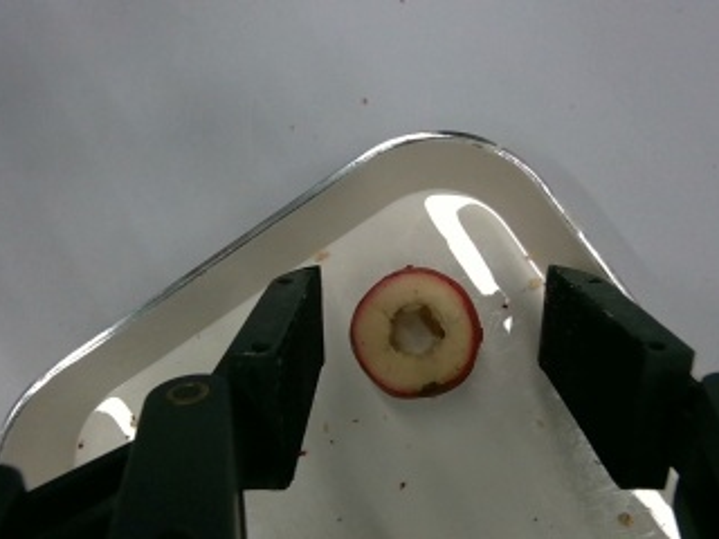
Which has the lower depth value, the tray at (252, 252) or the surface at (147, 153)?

The tray at (252, 252)

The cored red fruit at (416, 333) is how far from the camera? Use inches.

4.3 inches

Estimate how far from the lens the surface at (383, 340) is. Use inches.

4.2 inches

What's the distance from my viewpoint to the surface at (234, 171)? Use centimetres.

14.2 centimetres

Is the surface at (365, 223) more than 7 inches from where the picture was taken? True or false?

False

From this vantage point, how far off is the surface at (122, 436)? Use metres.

0.133 metres

